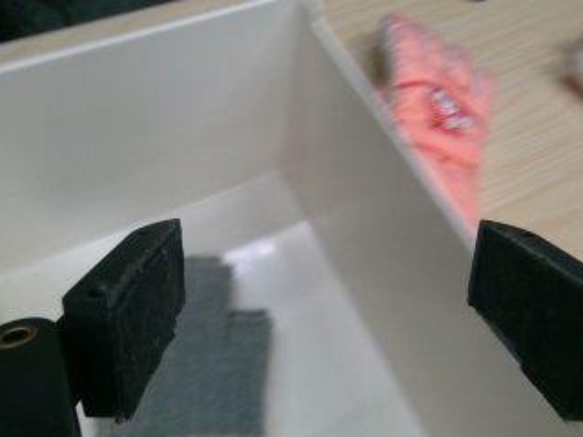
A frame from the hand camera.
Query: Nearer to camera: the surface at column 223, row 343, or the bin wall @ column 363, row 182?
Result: Should be the bin wall @ column 363, row 182.
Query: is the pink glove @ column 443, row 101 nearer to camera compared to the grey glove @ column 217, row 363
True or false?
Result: false
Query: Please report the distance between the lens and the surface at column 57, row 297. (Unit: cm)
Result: Its depth is about 25.4 cm.
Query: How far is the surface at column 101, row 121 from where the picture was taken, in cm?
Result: About 18.8 cm from the camera.
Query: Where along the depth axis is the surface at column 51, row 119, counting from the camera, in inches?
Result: Somewhere near 6.9 in.
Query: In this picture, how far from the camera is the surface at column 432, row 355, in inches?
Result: It's 7.9 in away.
